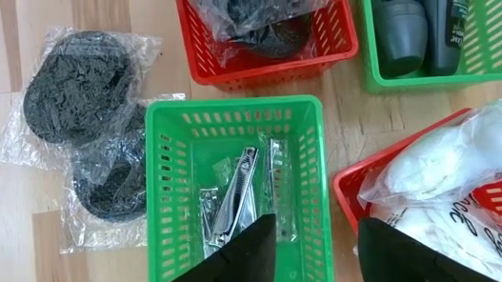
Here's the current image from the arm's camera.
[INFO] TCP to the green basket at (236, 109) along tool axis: 11 cm
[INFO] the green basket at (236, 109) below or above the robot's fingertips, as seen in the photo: above
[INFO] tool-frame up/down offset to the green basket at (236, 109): 2 cm up
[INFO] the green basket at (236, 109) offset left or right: 4 cm left
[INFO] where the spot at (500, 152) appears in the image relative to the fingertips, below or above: above
